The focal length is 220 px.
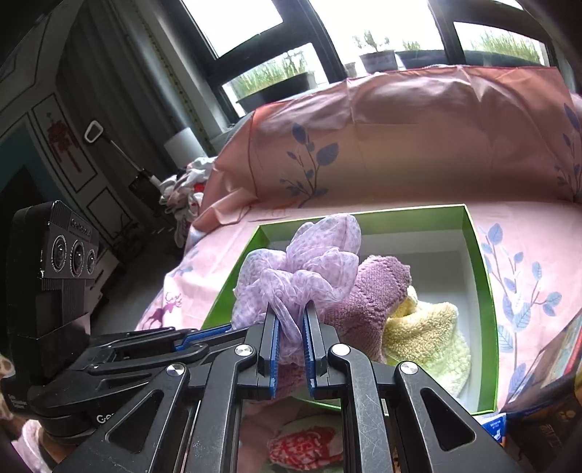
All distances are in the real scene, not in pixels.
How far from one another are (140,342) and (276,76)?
4.118ft

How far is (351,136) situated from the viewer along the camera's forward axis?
0.36 m

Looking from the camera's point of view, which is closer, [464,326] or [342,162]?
[464,326]

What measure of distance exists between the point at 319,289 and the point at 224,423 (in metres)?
0.08

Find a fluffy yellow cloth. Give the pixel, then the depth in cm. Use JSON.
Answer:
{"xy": [426, 331], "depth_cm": 14.7}

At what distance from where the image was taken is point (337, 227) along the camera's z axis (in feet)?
0.45

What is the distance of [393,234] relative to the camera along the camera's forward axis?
0.804ft

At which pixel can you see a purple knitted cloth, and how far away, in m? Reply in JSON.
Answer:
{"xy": [371, 291], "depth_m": 0.128}

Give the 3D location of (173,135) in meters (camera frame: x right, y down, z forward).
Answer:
(-0.654, -0.646, 1.029)

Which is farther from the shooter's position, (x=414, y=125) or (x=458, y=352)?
(x=414, y=125)

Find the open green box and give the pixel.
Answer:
(484,277)

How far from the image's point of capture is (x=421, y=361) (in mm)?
139

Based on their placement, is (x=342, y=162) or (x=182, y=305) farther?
(x=342, y=162)

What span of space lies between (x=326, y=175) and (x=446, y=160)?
24.6 centimetres

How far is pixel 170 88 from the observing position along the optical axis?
860 mm

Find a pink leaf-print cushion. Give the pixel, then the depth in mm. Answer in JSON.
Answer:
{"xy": [418, 135], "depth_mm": 295}

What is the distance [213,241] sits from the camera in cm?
47.4

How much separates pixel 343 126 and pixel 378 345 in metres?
0.37

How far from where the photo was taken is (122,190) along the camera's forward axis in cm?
166.2

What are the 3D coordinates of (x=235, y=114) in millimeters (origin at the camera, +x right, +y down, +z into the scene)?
(-310, -790, 1118)

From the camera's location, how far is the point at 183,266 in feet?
1.49
